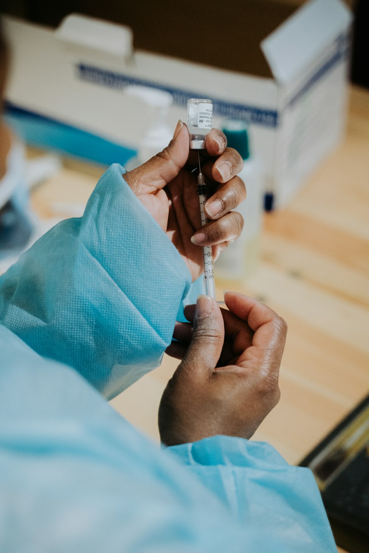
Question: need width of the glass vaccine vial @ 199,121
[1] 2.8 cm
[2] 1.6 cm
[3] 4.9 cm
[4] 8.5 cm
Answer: [2] 1.6 cm

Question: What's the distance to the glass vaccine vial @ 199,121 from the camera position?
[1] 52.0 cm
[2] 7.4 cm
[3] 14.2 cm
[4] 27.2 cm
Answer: [1] 52.0 cm

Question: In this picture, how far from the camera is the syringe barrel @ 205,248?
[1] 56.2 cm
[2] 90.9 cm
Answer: [1] 56.2 cm

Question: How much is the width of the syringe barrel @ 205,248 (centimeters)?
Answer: 0.5 cm

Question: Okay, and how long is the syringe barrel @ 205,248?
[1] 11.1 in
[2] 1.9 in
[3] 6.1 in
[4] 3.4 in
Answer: [4] 3.4 in

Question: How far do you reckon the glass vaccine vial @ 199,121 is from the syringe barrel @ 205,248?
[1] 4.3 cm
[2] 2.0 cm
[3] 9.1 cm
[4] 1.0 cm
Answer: [3] 9.1 cm

